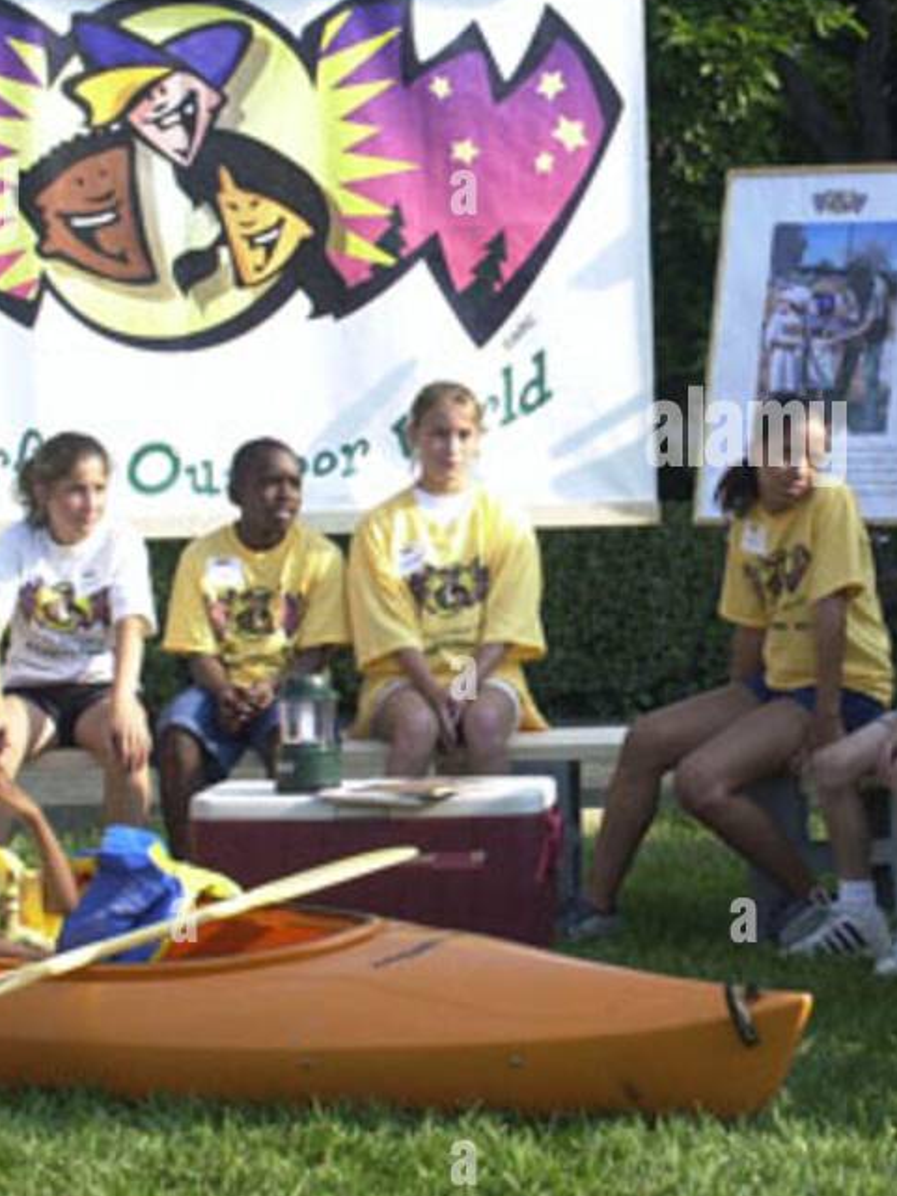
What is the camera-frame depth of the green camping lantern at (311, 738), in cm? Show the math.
Edges: (308, 670), (308, 793)
True size across the line of sight ≈ 33.3 cm
Size in the image = 793 - 670 = 123 px
Focal length ≈ 3270 px
Distance = focal length · true size / size in the image = 3270 · 33.3 / 123 = 885.3 cm
